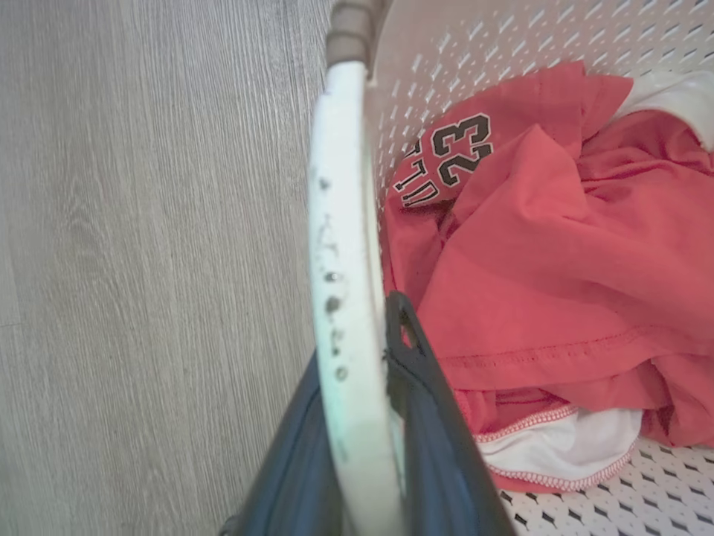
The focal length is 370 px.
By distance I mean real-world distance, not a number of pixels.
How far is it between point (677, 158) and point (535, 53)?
93mm

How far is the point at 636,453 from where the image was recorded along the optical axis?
174 mm

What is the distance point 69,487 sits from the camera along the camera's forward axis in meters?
0.36

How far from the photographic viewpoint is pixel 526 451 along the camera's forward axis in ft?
0.53

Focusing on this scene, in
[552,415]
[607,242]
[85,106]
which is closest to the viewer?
[607,242]

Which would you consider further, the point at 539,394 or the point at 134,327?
the point at 134,327

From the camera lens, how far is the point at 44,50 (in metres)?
0.35

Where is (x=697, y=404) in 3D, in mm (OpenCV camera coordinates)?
(161, 65, 157)

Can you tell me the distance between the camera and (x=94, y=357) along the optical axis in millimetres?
356

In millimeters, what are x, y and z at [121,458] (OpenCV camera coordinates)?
(-225, 182, 360)

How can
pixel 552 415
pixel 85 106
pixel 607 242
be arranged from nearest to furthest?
pixel 607 242 < pixel 552 415 < pixel 85 106

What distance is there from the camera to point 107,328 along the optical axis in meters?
0.35

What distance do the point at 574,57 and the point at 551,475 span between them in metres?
0.20

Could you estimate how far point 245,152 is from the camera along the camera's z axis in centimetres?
35.3

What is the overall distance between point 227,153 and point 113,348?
213mm

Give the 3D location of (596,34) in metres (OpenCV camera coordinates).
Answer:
(0.108, -0.106, 0.149)

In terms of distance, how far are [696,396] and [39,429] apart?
0.52 metres

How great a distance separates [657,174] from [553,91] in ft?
0.21

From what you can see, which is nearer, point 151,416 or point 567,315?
point 567,315

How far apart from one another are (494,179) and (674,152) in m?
0.10

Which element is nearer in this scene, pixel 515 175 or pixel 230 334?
pixel 515 175

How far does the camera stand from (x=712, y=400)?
153 mm

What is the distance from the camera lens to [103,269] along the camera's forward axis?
0.35 m
